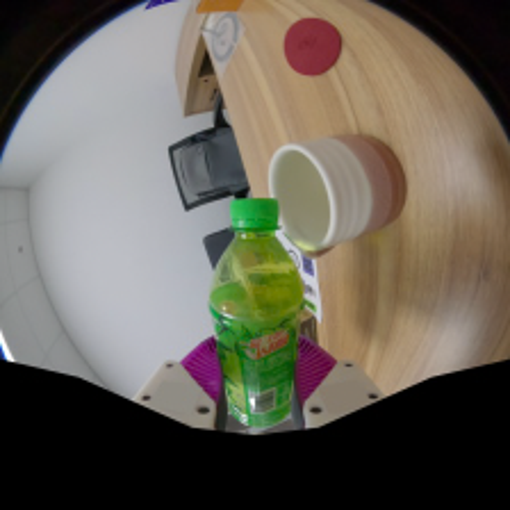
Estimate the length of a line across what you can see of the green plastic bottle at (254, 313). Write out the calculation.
Physical span: about 4.4 cm
Edge pixels: (212, 313), (299, 313)
Span in the image = 299 - 212 = 87 px
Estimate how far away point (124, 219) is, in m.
1.264
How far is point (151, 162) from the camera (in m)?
1.249
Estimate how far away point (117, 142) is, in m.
1.087
